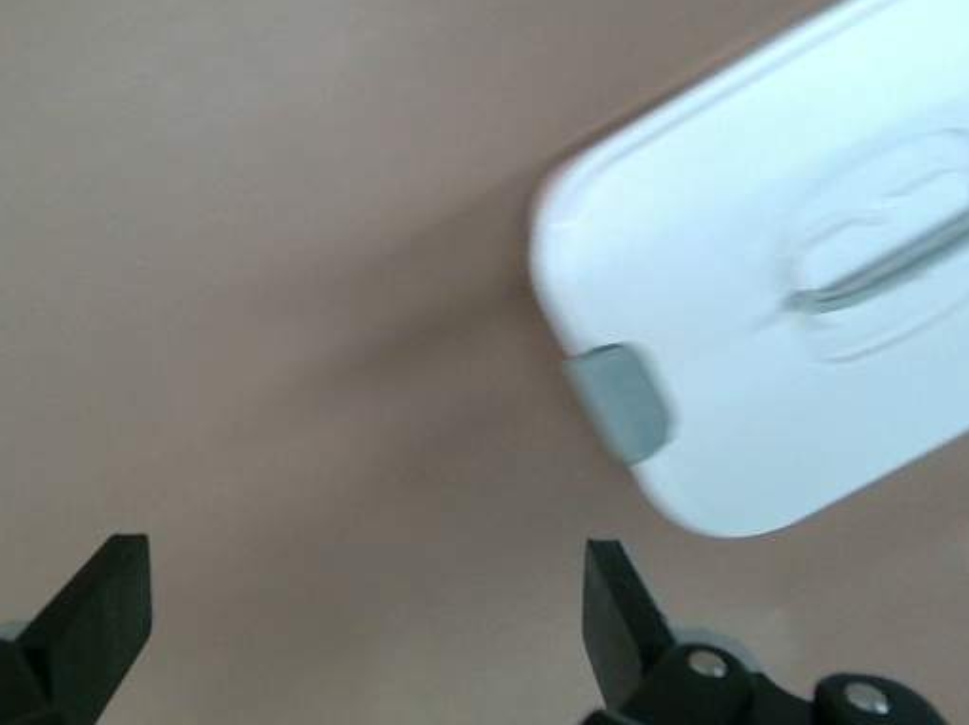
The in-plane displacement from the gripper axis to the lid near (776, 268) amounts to 19.1 centimeters to the right and 4.9 centimeters up.
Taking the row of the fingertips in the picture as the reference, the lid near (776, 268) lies above it.
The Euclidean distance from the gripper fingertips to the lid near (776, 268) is 28.7 centimeters.
